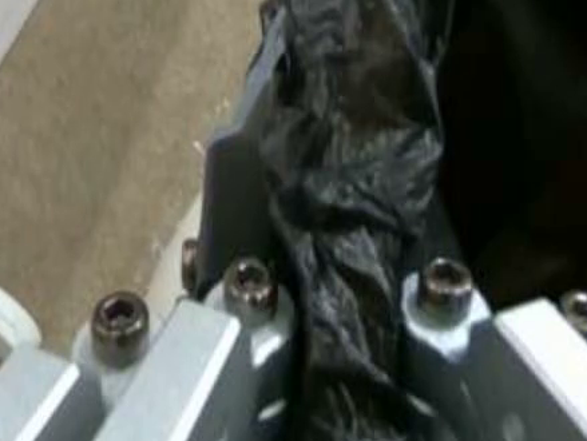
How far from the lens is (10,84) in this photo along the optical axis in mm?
620

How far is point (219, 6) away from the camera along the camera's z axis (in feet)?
2.469

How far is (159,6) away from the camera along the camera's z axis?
72.0 cm

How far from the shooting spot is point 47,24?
0.658 metres

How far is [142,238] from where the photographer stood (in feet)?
2.015

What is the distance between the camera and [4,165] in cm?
59.0

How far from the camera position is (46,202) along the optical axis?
59.2 cm

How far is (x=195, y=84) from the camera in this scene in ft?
2.297
